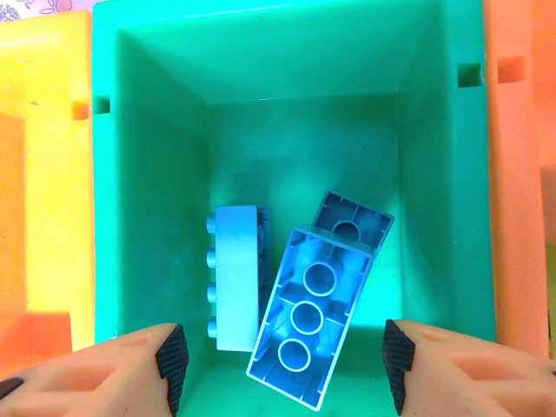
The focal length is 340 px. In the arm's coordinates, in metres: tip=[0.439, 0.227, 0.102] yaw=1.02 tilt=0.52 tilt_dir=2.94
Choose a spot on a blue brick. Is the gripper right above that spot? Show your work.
Blue brick: at (323, 271)
Spot straight below the gripper: (302, 306)
Gap right in the image ≈ 0.008 m
Gap up in the image ≈ 0.013 m
Image right, in the arm's axes = (cos(yaw), sin(yaw)) = (cos(1.02), sin(1.02)) = (0.523, 0.852)
Image up, in the arm's axes = (-sin(yaw), cos(yaw)) = (-0.852, 0.523)
Move = gap right × image right + gap up × image up = 0.008 × (0.523, 0.852) + 0.013 × (-0.852, 0.523) = (-0.007, 0.014) m
Goal = tip + move = (0.439, 0.227) + (-0.007, 0.014) = (0.432, 0.241) m
Length of the move = √((-0.007)² + 0.014²) = 0.016 m
Lined up (within 0.02 m)? 0.016 < 0.02, so yes
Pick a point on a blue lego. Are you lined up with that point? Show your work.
Blue lego: at (240, 228)
Spot straight below the gripper: (302, 306)
Gap right in the image ≈ -0.028 m
Gap up in the image ≈ 0.031 m
Image right, in the arm's axes = (cos(yaw), sin(yaw)) = (cos(1.02), sin(1.02)) = (0.523, 0.852)
Image up, in the arm's axes = (-sin(yaw), cos(yaw)) = (-0.852, 0.523)
Move = gap right × image right + gap up × image up = -0.028 × (0.523, 0.852) + 0.031 × (-0.852, 0.523) = (-0.041, -0.008) m
Goal = tip + move = (0.439, 0.227) + (-0.041, -0.008) = (0.398, 0.219) m
Length of the move = √((-0.041)² + (-0.008)²) = 0.042 m
Lined up (within 0.02 m)? 0.042 ≥ 0.02, so no
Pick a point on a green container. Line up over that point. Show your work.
Green container: at (261, 103)
Spot straight below the gripper: (302, 306)
Gap right in the image ≈ -0.025 m
Gap up in the image ≈ 0.096 m
Image right, in the arm's axes = (cos(yaw), sin(yaw)) = (cos(1.02), sin(1.02)) = (0.523, 0.852)
Image up, in the arm's axes = (-sin(yaw), cos(yaw)) = (-0.852, 0.523)
Move = gap right × image right + gap up × image up = -0.025 × (0.523, 0.852) + 0.096 × (-0.852, 0.523) = (-0.095, 0.029) m
Goal = tip + move = (0.439, 0.227) + (-0.095, 0.029) = (0.344, 0.256) m
Length of the move = √((-0.095)² + 0.029²) = 0.099 m
Lined up already (within 0.02 m)? 0.099 ≥ 0.02, so no
